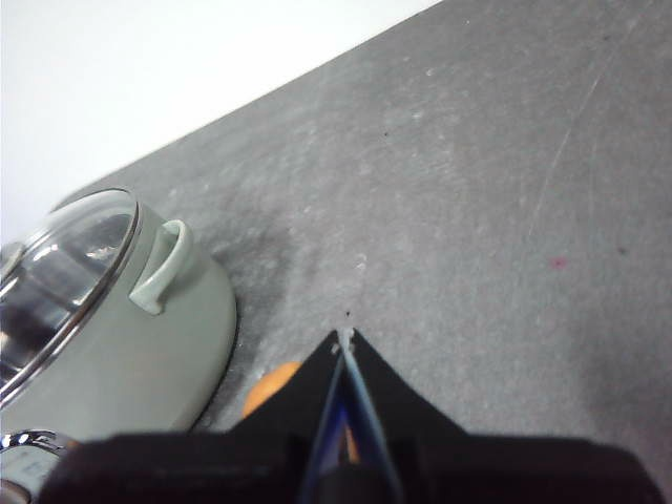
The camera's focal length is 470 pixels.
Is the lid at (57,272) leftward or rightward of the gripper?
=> My answer: left.
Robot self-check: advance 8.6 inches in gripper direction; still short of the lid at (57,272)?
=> Yes.
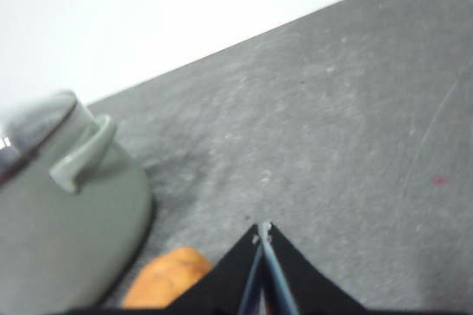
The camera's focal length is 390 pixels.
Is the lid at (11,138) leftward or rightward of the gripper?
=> My answer: left.
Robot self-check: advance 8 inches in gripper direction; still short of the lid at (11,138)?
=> Yes.
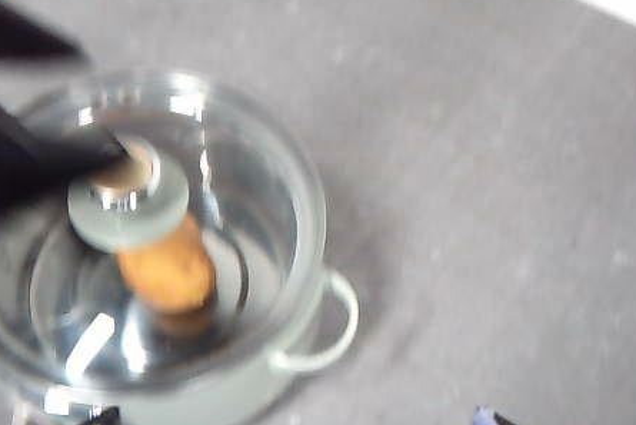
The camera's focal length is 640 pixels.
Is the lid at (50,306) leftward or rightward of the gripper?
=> My answer: left.
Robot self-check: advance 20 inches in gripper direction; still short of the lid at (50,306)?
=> No.
